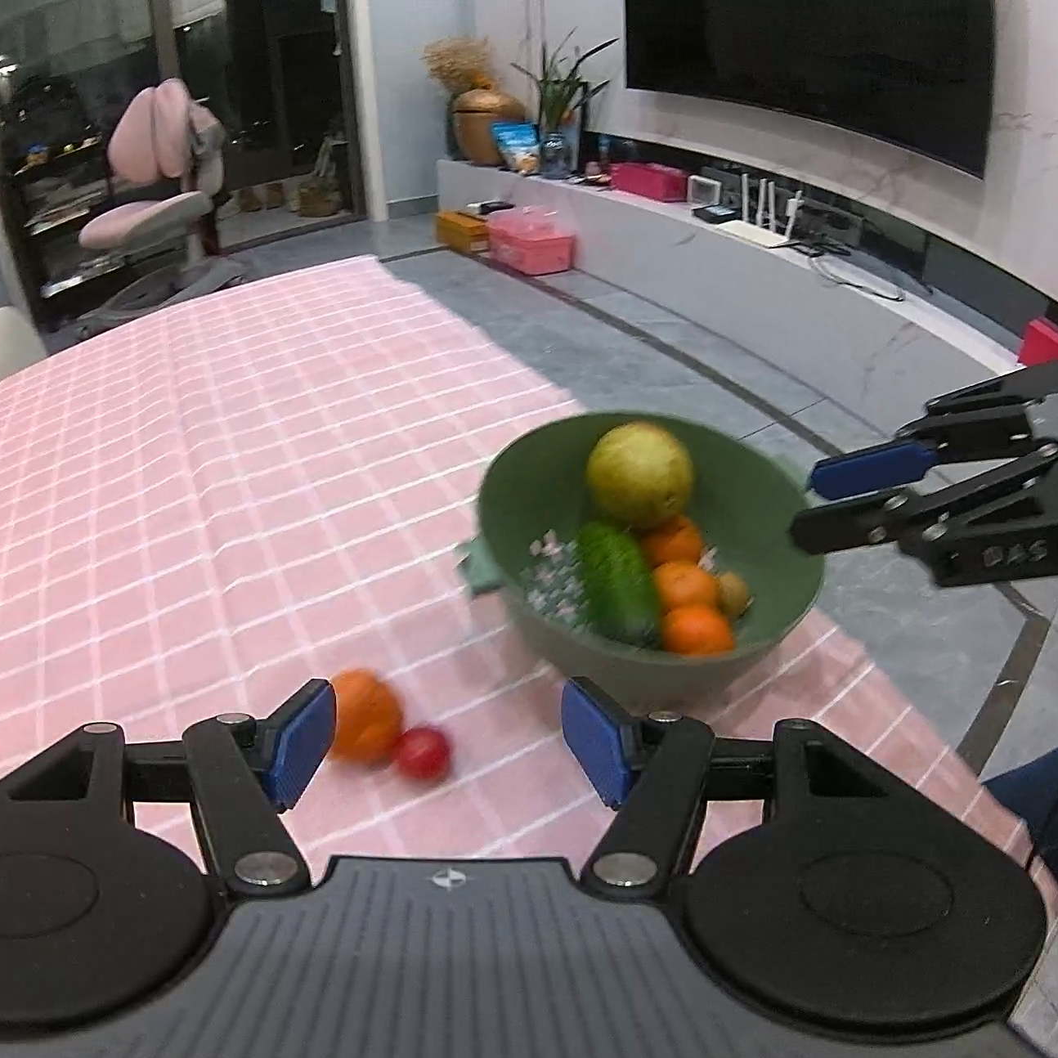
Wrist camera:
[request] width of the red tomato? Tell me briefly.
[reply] Best guess: 29 mm.
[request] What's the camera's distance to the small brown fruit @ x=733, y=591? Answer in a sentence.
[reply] Its depth is about 338 mm.
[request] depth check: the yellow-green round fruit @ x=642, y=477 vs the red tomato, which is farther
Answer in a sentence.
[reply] It's the yellow-green round fruit.
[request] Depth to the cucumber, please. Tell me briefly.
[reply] Somewhere near 283 mm.
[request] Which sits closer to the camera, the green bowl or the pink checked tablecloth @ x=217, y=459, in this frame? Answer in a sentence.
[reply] It's the green bowl.
